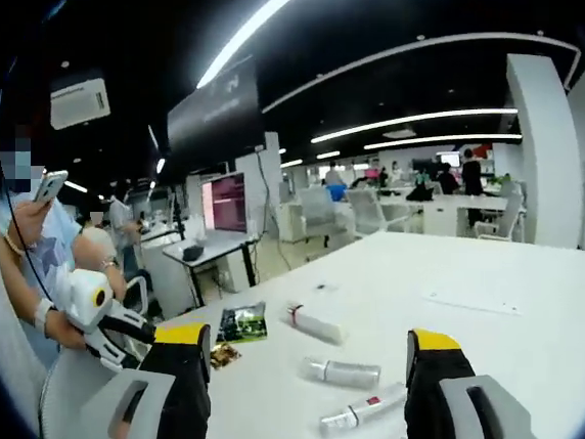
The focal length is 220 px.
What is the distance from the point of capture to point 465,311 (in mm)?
328

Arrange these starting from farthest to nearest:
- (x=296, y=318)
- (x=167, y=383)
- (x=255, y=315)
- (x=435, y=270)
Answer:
(x=435, y=270) → (x=255, y=315) → (x=296, y=318) → (x=167, y=383)

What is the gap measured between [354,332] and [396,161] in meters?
5.50

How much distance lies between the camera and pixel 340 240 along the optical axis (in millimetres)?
2612

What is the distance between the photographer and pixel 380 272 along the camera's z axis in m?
0.63

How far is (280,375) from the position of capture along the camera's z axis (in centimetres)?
28.9

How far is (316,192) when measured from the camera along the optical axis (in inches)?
116.19

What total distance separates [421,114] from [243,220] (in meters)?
4.75

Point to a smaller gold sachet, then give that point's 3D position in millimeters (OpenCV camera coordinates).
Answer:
(225, 355), at (-133, 260, 344)

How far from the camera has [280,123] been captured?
4547 millimetres

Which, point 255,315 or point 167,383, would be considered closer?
point 167,383

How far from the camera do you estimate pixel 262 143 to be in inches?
23.86

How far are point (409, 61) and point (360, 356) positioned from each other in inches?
138.10

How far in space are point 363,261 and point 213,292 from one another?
5.962 feet

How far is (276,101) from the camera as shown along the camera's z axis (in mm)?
3438

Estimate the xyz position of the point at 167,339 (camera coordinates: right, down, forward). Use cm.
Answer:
(-5.9, 5.4, 7.7)

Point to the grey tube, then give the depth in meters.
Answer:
(341, 372), 0.249 meters

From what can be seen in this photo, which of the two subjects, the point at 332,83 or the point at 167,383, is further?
the point at 332,83

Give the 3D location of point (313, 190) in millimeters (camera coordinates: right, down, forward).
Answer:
(289, -397, 2970)
